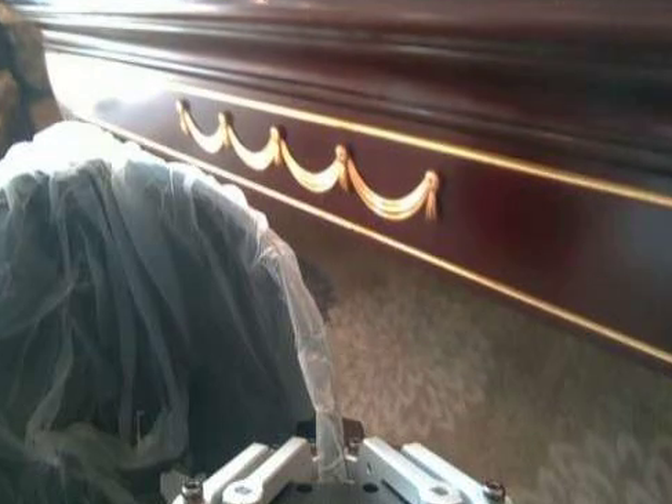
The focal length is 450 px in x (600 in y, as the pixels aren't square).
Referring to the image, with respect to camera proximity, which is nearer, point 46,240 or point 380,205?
point 46,240

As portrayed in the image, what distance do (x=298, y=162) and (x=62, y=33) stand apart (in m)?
0.66

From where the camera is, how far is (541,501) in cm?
62.2

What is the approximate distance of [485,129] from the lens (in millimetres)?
391

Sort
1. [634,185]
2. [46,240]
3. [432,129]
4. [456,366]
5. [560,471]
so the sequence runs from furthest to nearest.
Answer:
[456,366] → [560,471] → [432,129] → [634,185] → [46,240]

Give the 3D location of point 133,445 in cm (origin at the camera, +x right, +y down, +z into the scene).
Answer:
(-10.3, 7.3, 21.7)

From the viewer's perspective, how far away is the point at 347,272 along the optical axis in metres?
1.04

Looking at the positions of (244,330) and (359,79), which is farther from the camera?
(359,79)

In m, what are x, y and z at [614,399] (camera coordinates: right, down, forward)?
(0.441, 0.177, 0.736)

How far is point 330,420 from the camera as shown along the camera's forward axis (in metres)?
0.19

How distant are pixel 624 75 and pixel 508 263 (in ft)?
0.48

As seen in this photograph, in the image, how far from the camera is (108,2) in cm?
70.9

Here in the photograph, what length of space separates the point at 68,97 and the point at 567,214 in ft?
3.50

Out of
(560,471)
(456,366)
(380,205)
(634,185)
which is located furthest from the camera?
(456,366)

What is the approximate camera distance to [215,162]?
68.7cm

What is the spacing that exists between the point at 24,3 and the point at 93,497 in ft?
3.48

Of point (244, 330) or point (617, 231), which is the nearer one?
point (244, 330)

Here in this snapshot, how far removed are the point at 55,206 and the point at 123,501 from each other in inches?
4.38

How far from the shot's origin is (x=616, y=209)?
344 mm

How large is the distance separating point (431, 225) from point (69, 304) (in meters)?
0.34

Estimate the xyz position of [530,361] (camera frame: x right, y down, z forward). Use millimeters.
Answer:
(339, 145, 807)

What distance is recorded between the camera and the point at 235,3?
0.52 meters

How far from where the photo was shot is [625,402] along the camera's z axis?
72.8 centimetres
